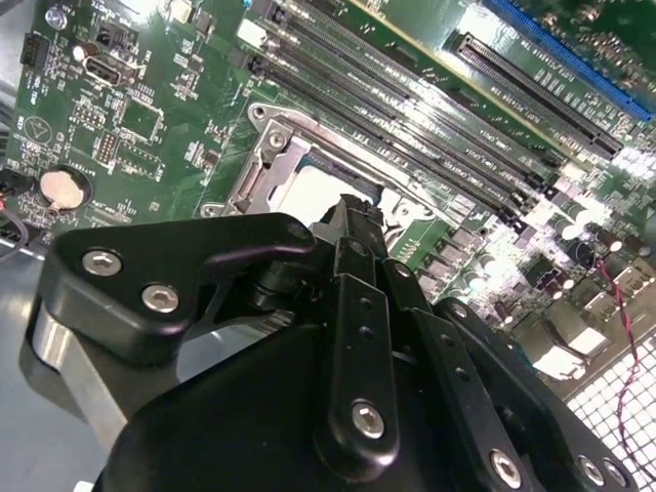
Input: What's the distance from my viewpoint to the point at (439, 477)?
1: 7 centimeters 2: 36 centimeters 3: 21 centimeters 4: 12 centimeters
Output: 1
Input: Depth of the point at (626, 341) minus depth of the point at (485, 422)?
1: 6 centimeters 2: 3 centimeters 3: 28 centimeters 4: 13 centimeters
Output: 4
Input: How far apart, point to point, are the point at (485, 422) and the point at (626, 341)?
1: 18 centimeters 2: 10 centimeters
Output: 1
Input: Say the depth of the point at (250, 189).
1: 42 centimeters 2: 4 centimeters 3: 19 centimeters 4: 9 centimeters
Output: 3
Input: the depth at the point at (384, 326)?
1: 9 centimeters 2: 4 centimeters 3: 18 centimeters
Output: 1
Input: distance the point at (250, 189) and the point at (534, 112)
1: 13 centimeters 2: 8 centimeters
Output: 1
Input: Which would the camera see as farther away: the point at (534, 112) or the point at (458, 465)?
1: the point at (458, 465) 2: the point at (534, 112)
Output: 2
Input: In three-dimensional space, how far apart are the point at (439, 477) and the point at (384, 326)?
1: 13 centimeters 2: 26 centimeters 3: 6 centimeters 4: 3 centimeters
Output: 4
